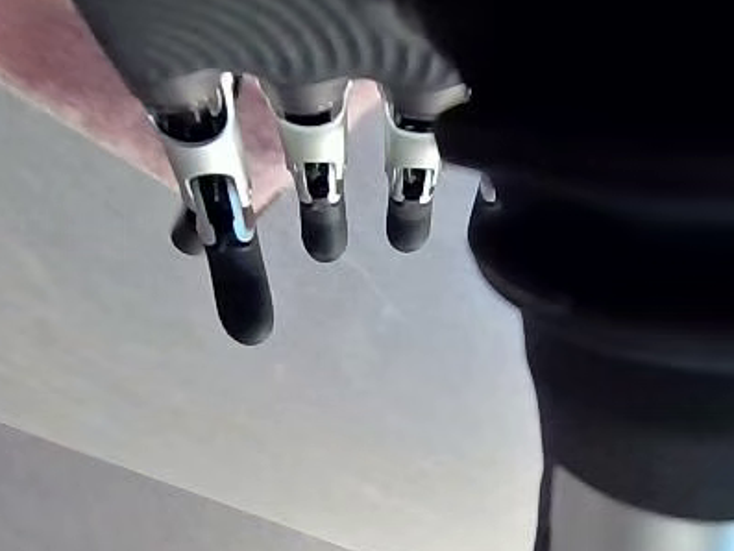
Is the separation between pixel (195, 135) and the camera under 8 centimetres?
No.
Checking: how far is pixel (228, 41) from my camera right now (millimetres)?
91 millimetres.
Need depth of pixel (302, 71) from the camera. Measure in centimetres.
9.4 centimetres.
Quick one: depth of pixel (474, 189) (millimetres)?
299 millimetres.
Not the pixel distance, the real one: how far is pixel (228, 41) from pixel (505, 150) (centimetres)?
4.9 centimetres.
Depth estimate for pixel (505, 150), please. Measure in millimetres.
67 millimetres.
